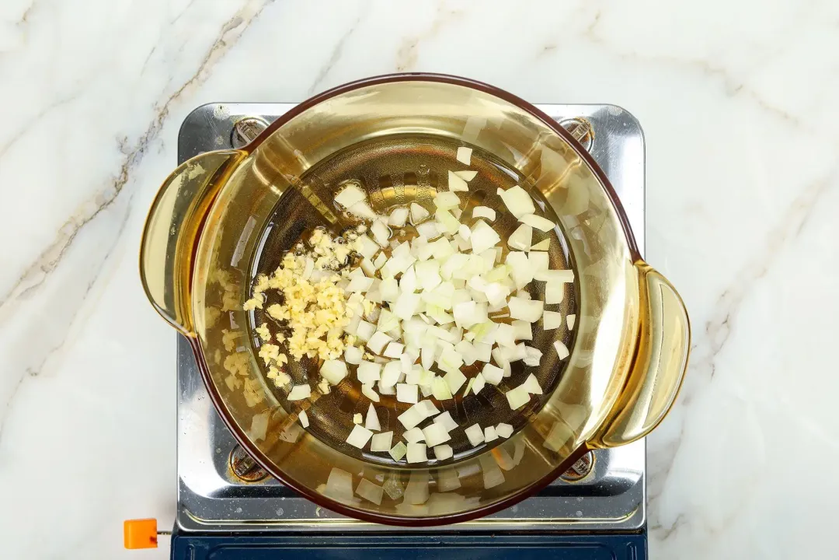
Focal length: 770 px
Of the spot at pixel <471, 54> and the amber glass pot, is the latter farther from the camera? True or false?

false

What is the depth value of the glass pot handle @ <180, 232>? (in cm)

around 39.7 centimeters

From where this photo was taken, how far away is the stainless steel stove top? (in cm)

around 45.5 centimeters

What distance is the spot at pixel <332, 231> from the camera at? (in cm)

around 45.7 centimeters

If I'm looking through this camera, how far away is the spot at pixel <119, 92>? (in cm)

around 51.5 centimeters

distance camera the spot at pixel <714, 136>
(in cm)

around 51.6 centimeters

